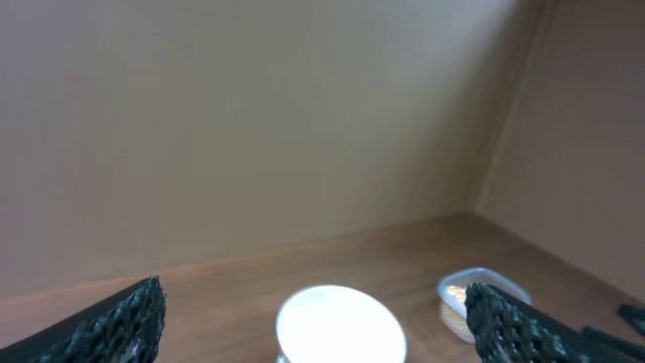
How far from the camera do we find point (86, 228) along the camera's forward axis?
0.539 m

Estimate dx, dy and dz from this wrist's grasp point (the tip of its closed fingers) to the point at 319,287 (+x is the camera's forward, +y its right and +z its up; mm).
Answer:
(396, -4, -124)

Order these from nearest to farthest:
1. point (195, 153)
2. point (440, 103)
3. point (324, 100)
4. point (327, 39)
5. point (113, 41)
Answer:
point (113, 41), point (195, 153), point (327, 39), point (324, 100), point (440, 103)

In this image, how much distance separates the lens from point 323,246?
2.596 feet

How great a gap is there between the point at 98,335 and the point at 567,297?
922 millimetres

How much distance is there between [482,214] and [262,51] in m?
0.902

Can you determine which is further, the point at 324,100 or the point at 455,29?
the point at 455,29

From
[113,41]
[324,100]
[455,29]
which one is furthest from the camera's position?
[455,29]

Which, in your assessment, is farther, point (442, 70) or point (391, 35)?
point (442, 70)

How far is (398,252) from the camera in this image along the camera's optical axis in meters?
0.813

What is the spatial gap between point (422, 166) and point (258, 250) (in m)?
0.498

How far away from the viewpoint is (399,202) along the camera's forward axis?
3.018 ft

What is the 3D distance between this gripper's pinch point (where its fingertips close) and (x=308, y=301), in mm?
411

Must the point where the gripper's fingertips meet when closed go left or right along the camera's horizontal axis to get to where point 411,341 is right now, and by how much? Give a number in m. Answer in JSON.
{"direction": "right", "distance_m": 0.152}

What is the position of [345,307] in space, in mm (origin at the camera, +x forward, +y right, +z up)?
(494, 33, -188)

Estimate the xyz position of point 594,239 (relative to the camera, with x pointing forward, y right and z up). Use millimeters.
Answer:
(820, 687, -144)

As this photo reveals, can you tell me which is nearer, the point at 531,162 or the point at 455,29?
the point at 455,29

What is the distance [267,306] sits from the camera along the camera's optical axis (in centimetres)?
58.6

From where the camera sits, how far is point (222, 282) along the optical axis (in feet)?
2.055

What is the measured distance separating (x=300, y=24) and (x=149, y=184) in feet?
1.268

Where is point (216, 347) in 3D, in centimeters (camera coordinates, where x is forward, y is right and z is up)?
(49.3, -16.3, -24.9)

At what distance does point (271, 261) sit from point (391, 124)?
0.424 meters

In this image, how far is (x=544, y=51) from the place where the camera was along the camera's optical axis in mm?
876

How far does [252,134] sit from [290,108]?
3.58 inches

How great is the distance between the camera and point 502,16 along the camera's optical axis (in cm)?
83.1

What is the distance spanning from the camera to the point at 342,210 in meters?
0.819

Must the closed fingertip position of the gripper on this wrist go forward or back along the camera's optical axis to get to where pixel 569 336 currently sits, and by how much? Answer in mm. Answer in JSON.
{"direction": "back", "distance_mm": 30}
